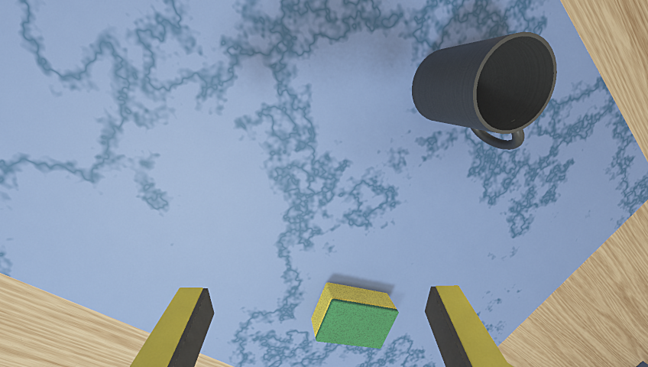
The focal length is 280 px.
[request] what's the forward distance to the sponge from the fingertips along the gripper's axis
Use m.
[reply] 0.153 m
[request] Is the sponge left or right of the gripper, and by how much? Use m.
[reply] right 0.041 m
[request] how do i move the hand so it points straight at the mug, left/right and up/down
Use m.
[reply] right 0.186 m, up 0.048 m
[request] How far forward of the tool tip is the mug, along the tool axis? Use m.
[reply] 0.220 m
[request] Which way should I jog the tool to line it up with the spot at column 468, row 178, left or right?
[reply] right
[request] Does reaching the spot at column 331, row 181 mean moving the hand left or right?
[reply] right
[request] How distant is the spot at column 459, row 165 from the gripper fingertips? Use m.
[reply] 0.309 m
